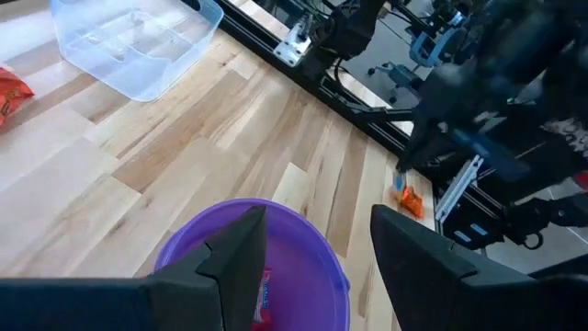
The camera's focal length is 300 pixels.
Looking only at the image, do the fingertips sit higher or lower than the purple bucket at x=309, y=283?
higher

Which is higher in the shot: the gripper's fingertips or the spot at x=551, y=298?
the gripper's fingertips

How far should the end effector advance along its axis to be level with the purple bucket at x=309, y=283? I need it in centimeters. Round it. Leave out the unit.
13

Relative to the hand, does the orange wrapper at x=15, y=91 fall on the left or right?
left

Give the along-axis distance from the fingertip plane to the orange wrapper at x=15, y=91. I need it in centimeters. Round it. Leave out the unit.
21

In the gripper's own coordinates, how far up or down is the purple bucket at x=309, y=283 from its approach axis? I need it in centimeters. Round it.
down: 14

